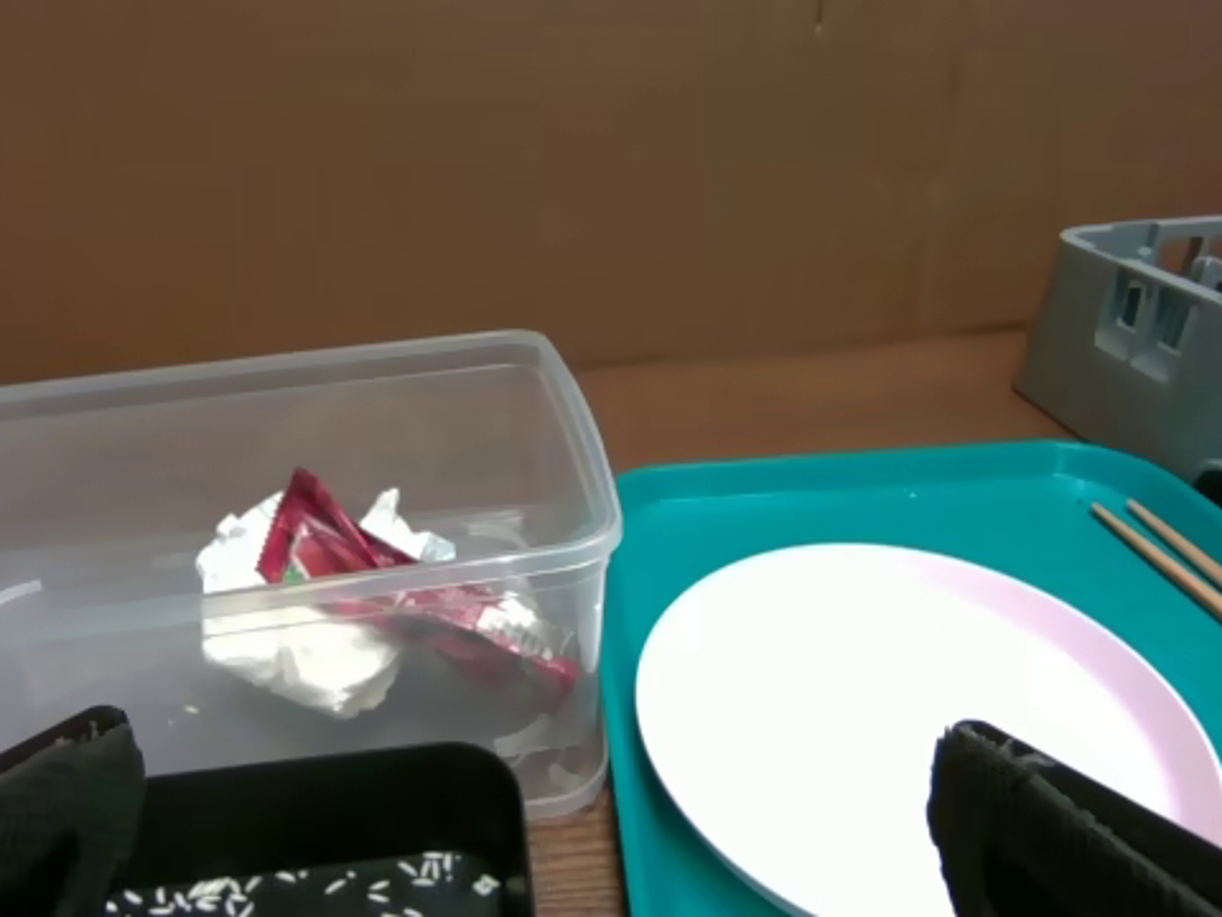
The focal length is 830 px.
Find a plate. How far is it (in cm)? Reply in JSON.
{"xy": [833, 648], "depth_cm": 33.5}
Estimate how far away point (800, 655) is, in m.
0.332
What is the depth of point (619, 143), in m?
0.549
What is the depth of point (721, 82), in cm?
53.4
